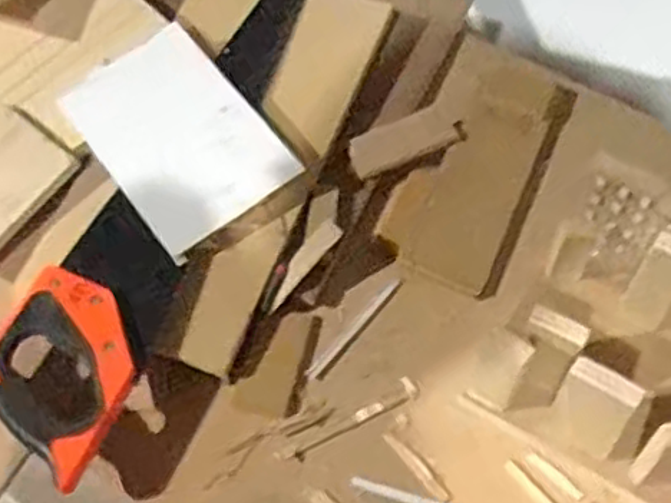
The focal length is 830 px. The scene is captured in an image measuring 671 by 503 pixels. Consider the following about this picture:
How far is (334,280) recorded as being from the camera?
0.634 meters

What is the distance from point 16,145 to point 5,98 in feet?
0.197

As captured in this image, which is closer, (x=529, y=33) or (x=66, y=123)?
(x=66, y=123)

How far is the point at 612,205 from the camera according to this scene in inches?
22.87

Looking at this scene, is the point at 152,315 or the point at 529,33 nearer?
the point at 152,315

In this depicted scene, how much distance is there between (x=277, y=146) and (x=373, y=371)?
0.188 metres

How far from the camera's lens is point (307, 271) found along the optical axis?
62.8 cm

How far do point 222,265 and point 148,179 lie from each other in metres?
0.088

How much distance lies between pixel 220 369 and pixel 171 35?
0.265 meters

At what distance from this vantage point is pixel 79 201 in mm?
644

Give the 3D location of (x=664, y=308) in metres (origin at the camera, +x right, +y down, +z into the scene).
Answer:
(0.231, 0.041, 0.595)

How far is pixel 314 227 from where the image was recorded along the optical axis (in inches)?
25.07

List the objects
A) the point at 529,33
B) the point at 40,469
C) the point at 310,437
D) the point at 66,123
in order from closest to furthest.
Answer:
the point at 310,437, the point at 66,123, the point at 529,33, the point at 40,469

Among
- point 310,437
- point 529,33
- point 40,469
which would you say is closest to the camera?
point 310,437

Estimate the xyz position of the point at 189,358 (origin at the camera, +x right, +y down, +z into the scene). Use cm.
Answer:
(-10.6, 7.9, 60.2)

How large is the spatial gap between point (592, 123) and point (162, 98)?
35.3cm

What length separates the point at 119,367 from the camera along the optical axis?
1.891 feet

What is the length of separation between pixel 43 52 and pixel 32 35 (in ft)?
0.056

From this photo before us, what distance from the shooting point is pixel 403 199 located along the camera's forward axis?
2.198ft

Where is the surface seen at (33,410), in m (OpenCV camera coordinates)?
(-0.222, 0.117, 0.598)

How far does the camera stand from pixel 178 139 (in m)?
0.638

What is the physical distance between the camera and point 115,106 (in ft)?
2.134
